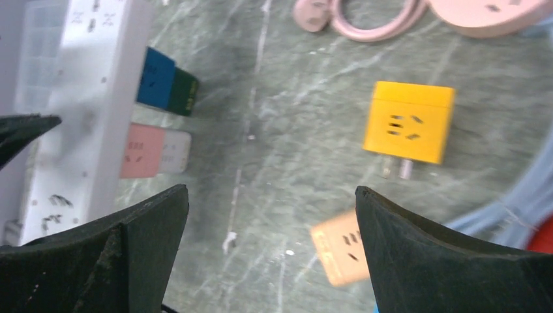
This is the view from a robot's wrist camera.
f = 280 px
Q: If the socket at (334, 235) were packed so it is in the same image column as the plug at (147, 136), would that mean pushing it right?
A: no
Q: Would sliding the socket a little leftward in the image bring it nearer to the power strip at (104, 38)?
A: yes
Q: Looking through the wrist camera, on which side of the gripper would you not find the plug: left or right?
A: right
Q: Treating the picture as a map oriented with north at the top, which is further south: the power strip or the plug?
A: the plug
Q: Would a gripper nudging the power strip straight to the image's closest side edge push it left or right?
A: left
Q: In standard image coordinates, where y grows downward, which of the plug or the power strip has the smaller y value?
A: the power strip
